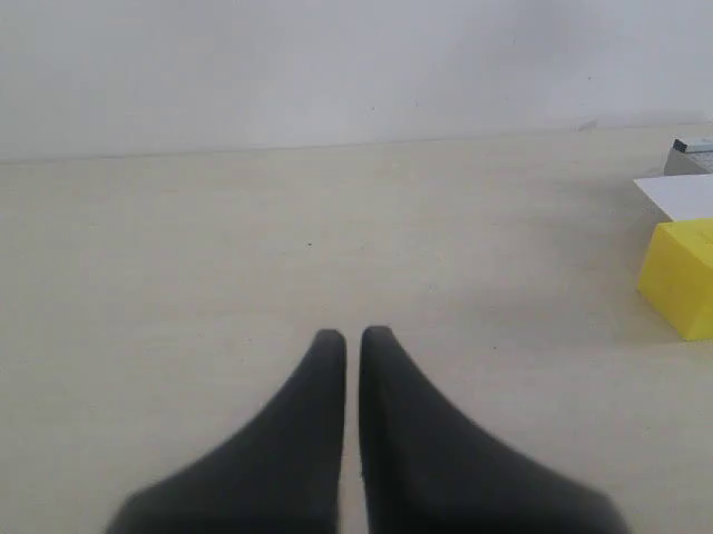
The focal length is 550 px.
Operator: How far away from the viewer does the spot at <35, 507> sit?
Robot: 28.1 cm
Operator: The spot at <480, 162> is how far from the camera?
Robot: 63.0 cm
Operator: Say how much deeper the spot at <344, 288> sits than the spot at <160, 407>.
Robot: 9.8 cm
Operator: Along the viewing direction, how far away is the spot at <364, 287>?
Robot: 43.4 cm
